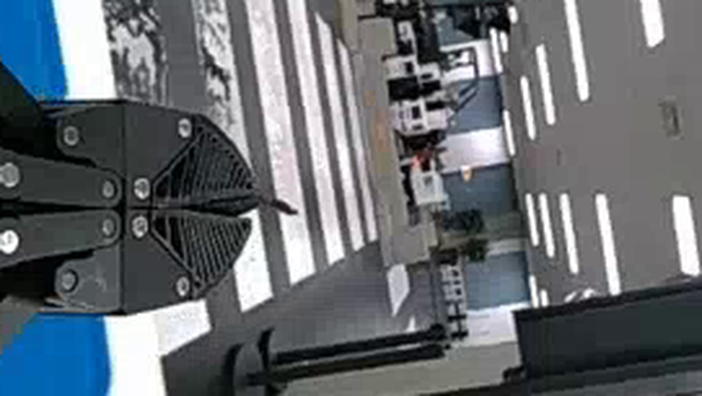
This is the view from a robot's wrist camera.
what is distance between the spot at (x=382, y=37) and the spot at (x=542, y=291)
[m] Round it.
6.2 m or so.

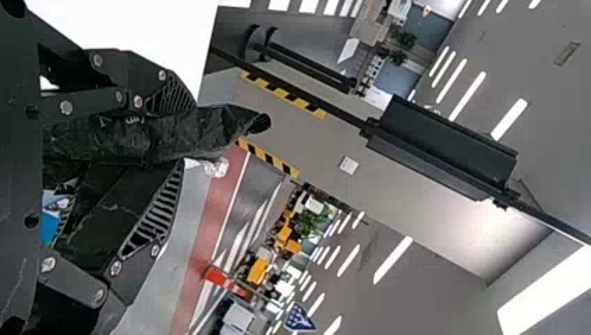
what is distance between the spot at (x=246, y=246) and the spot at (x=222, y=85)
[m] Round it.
5.1 m or so.

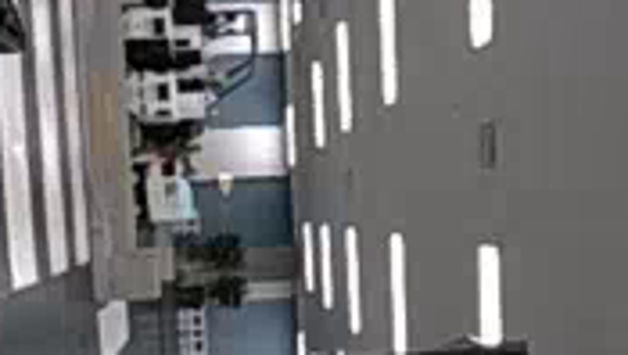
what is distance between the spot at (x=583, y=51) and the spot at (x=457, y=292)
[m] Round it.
2.1 m or so.

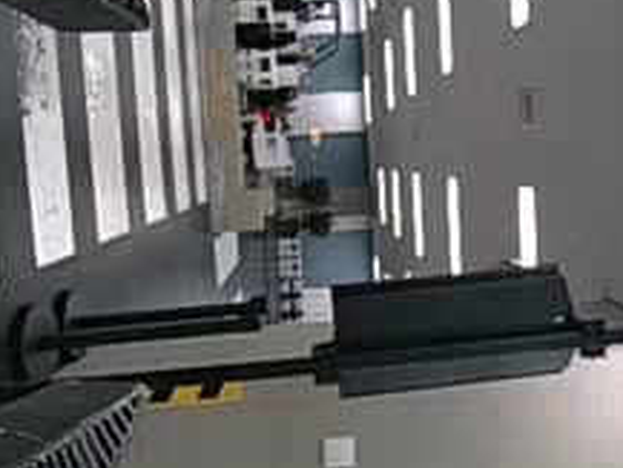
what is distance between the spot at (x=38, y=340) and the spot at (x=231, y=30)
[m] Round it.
5.1 m or so.

